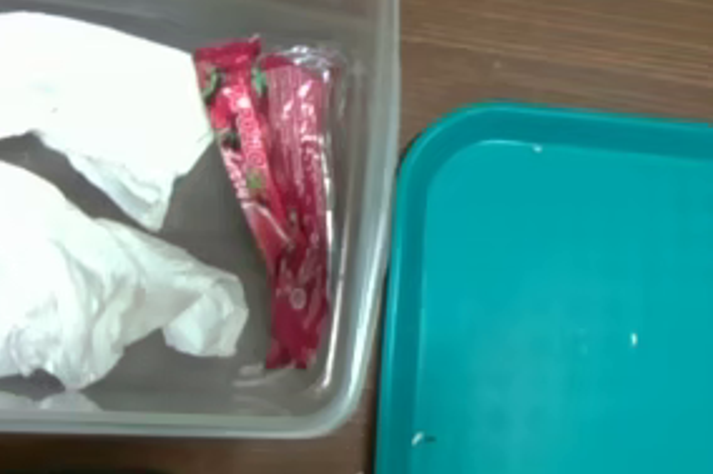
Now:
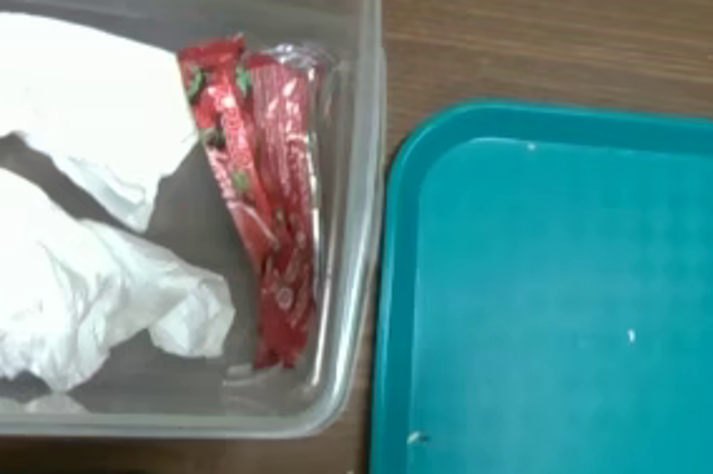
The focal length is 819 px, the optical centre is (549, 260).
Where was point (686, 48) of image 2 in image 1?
[698, 54]
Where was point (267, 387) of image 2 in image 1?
[278, 387]
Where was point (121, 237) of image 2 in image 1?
[136, 236]
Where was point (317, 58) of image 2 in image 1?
[332, 60]
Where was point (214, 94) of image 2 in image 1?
[229, 94]
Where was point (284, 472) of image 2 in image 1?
[295, 472]
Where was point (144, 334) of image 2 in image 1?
[157, 334]
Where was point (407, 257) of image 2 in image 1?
[419, 258]
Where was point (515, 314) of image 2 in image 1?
[526, 317]
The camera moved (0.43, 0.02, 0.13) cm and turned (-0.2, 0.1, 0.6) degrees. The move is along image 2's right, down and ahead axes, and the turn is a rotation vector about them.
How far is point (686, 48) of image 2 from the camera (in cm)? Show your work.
Match in image 1: (698, 54)
Lens distortion: small
Corrected for the turn = (698, 54) rotated by (0.2, -0.1, -0.6) degrees = (694, 49)
Parallax in x = 694 - 686 = 8 px, too small to triangulate
Depth ≈ 42.3 cm
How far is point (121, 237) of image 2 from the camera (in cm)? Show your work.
Match in image 1: (136, 236)
Lens distortion: small
Corrected for the turn = (136, 236) rotated by (0.2, -0.1, -0.6) degrees = (134, 237)
Parallax in x = 134 - 121 = 13 px
Pixels from centre = 134 - 549 = -415 px
Depth = (focal length · move right - pixels from centre · move ahead) / parallax = (819 · 0.43 - (-415) · 0.13) / 13 = (352.17 - (-53.95)) / 13 = 406.12 / 13 = 31.2 cm
